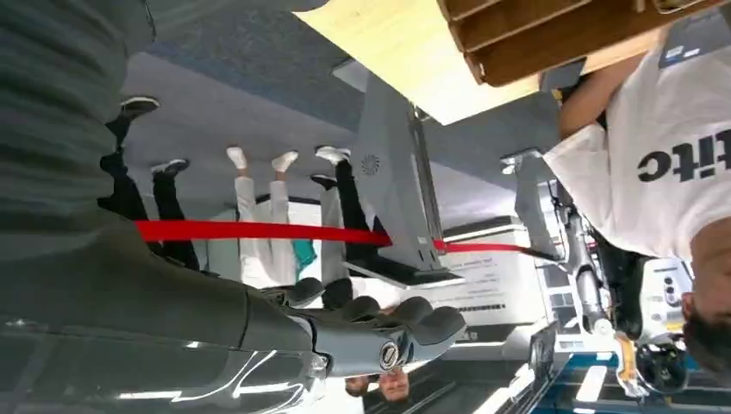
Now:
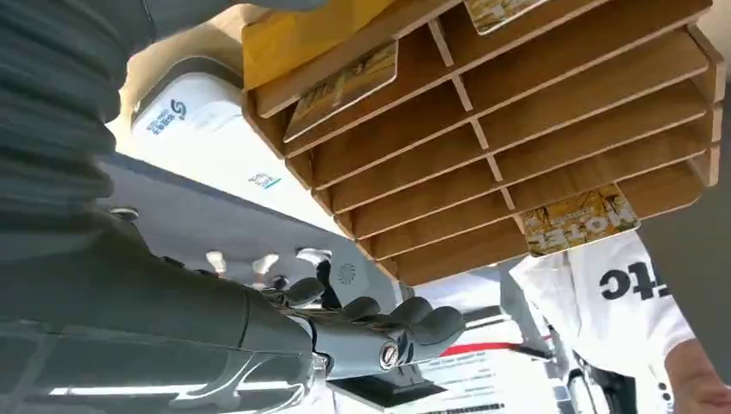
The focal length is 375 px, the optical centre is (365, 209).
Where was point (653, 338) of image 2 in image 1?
[684, 218]
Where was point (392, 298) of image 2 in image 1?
[415, 191]
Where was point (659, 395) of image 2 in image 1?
[663, 288]
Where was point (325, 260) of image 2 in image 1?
[344, 160]
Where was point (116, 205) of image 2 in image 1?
[136, 93]
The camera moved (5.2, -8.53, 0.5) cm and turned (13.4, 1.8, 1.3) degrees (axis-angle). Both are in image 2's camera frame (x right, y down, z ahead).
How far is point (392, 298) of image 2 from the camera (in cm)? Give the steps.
Same point in image 1: (415, 191)
Lens distortion: small
With the camera's turn undone = (415, 191) rotated by (-13.4, -1.8, -1.3) degrees = (404, 278)
Shift in y = 278 - 298 = -20 px
Pixels from centre = 278 - 209 = 69 px
Depth = (focal length * move down - pixels from centre * move ahead) / shift = (375 * (-8.53) - 69 * 0.5) / (-20) = (-3198.75 - 34.5) / (-20) = -3233.25 / (-20) = 161.7 cm
